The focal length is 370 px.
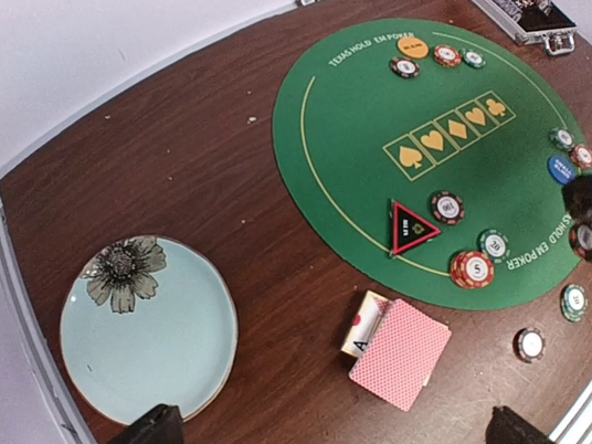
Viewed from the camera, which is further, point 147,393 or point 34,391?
point 34,391

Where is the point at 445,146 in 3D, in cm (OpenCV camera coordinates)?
(19.0, -9.9, 44.4)

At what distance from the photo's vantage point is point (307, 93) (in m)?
0.48

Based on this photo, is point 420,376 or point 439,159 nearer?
point 420,376

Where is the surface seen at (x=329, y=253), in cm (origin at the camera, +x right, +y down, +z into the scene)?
(3.6, 3.3, 39.1)

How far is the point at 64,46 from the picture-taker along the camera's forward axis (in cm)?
40.3

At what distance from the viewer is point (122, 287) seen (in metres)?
0.37

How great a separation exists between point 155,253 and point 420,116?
369 mm

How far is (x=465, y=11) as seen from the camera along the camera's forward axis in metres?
0.58

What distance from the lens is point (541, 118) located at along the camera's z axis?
0.47 m

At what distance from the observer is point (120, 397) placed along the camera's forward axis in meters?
0.32

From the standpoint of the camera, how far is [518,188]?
42.1 cm

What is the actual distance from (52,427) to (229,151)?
0.40 metres

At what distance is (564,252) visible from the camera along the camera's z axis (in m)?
0.38

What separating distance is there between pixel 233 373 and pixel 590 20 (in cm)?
97.7

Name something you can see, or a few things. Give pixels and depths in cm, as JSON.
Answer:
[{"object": "pale blue dish", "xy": [148, 339], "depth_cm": 34.8}]

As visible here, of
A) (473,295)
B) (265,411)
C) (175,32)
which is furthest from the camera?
(175,32)

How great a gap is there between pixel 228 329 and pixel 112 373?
0.14 m
